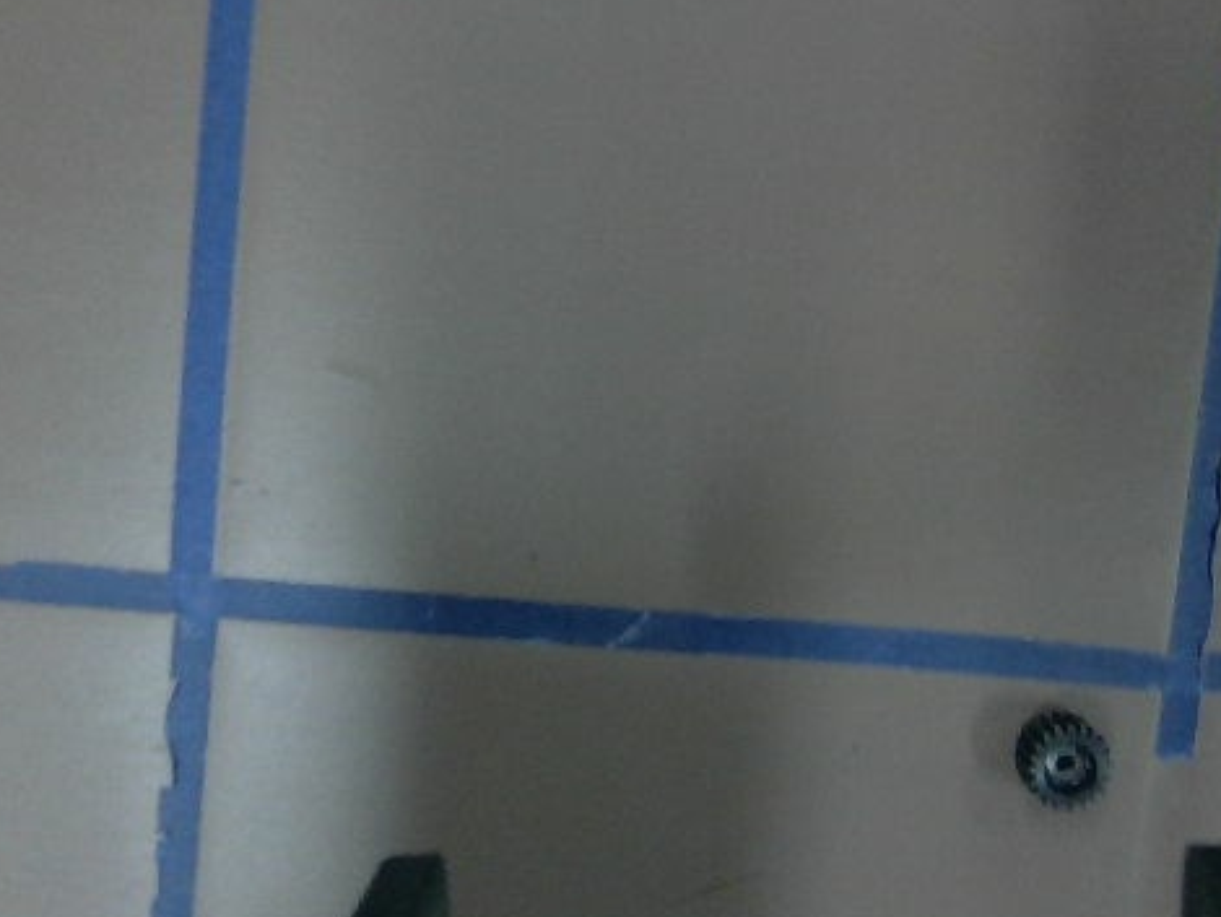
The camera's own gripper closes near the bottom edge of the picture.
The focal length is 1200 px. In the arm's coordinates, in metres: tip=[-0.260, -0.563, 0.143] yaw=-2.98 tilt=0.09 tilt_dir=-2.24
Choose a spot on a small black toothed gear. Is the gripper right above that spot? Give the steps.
Small black toothed gear: pixel (1061, 759)
Where the gripper would land: (731, 648)
Gap right in the picture ≈ 0.082 m
Gap up in the picture ≈ -0.031 m
Picture right, in the arm's axes = (cos(yaw), sin(yaw)) = (cos(-2.98), sin(-2.98)) = (-0.987, -0.161)
Picture up, in the arm's axes = (-sin(yaw), cos(yaw)) = (0.161, -0.987)
Move = gap right · picture right + gap up · picture up = 0.082 · (-0.987, -0.161) + (-0.031) · (0.161, -0.987) = (-0.086, 0.017) m
Goal = tip + move = (-0.260, -0.563) + (-0.086, 0.017) = (-0.346, -0.546) m
Distance to move = √((-0.086)² + 0.017²) = 0.088 m
Lined up (within 0.02 m)? 0.088 ≥ 0.02, so no
